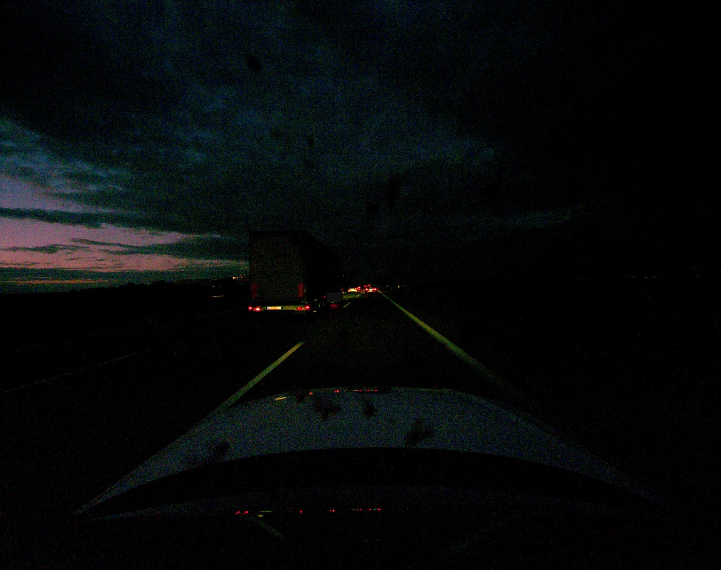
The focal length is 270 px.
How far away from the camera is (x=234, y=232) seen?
1052 centimetres

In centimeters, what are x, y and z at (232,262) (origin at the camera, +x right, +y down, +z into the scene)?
(-515, -80, 1042)

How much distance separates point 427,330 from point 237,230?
7.97 m

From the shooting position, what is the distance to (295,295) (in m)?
10.5

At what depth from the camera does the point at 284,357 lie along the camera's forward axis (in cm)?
577

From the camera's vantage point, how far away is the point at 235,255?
1051 cm

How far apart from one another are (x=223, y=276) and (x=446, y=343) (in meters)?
8.53

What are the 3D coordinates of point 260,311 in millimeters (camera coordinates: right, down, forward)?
(-4128, 1082, 10611)

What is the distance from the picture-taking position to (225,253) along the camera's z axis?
1040cm

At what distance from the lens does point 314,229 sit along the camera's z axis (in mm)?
10464

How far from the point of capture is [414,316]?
41.4ft

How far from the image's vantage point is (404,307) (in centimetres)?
1792

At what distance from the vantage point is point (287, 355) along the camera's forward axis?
231 inches

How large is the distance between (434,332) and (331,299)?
1369 cm

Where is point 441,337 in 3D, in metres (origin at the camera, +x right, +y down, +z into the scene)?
(2.13, 1.50, 7.61)
